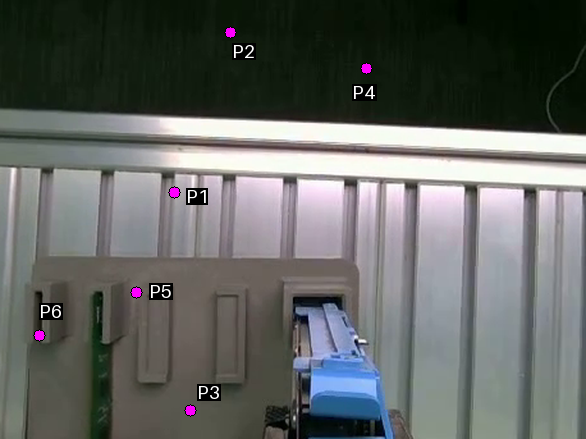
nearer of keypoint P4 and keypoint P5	keypoint P5
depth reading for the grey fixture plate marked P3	0.317m
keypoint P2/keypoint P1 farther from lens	keypoint P2
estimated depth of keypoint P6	0.302m
